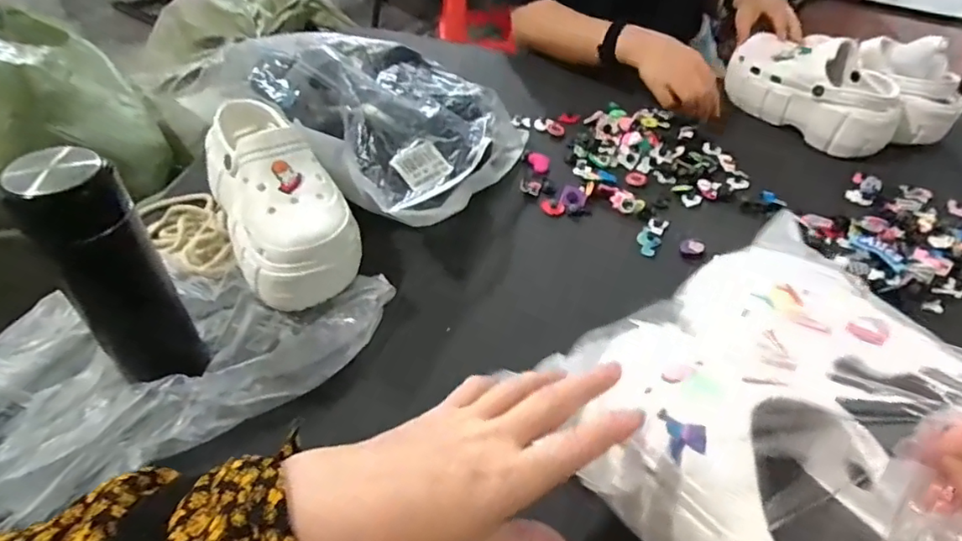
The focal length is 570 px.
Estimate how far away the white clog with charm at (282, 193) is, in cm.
55.3
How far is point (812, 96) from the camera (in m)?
0.760
